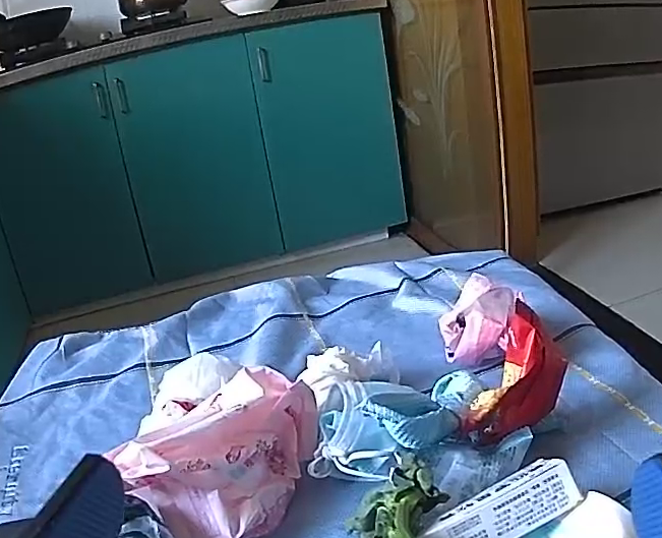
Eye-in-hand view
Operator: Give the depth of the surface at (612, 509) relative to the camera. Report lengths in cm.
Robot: about 24.6 cm
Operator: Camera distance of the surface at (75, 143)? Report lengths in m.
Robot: about 1.685 m
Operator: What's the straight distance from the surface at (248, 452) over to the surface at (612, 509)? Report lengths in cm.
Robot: about 20.8 cm
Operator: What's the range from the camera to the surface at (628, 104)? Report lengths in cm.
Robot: about 192.9 cm
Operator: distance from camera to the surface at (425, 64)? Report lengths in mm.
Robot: about 1658 mm
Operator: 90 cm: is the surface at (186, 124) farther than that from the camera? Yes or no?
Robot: yes
